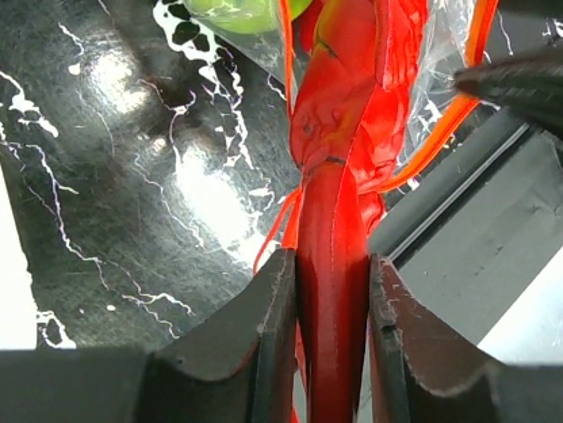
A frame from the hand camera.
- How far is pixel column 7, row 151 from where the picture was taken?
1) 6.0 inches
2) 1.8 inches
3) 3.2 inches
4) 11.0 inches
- 4)
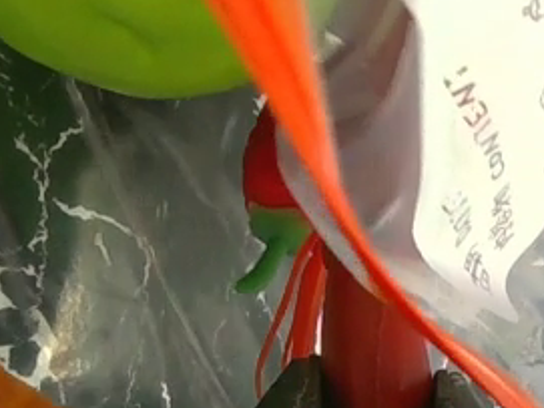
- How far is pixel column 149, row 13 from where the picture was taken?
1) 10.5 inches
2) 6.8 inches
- 2)
